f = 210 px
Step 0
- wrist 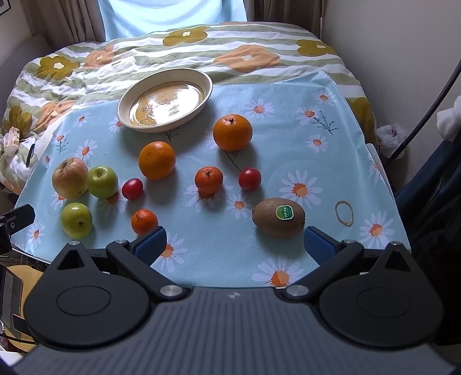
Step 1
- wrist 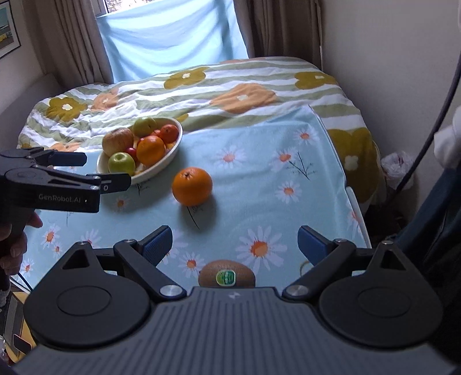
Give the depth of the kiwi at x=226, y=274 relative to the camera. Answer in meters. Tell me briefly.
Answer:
Close to 0.22 m.
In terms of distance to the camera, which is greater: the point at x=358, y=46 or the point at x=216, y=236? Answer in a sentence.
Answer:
The point at x=358, y=46, it's more distant.
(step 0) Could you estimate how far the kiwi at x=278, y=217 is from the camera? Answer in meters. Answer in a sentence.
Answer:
I'd estimate 0.25 m.
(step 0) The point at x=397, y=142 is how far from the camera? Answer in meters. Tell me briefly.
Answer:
Maybe 0.67 m.
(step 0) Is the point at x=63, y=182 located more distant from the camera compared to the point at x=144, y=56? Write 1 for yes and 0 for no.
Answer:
0
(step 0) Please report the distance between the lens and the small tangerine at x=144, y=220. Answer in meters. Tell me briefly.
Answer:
0.26 m, roughly.
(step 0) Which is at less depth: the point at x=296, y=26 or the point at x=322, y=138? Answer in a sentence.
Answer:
The point at x=322, y=138 is the nearer one.
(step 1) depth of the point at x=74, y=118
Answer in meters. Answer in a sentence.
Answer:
I'd say 1.07 m.
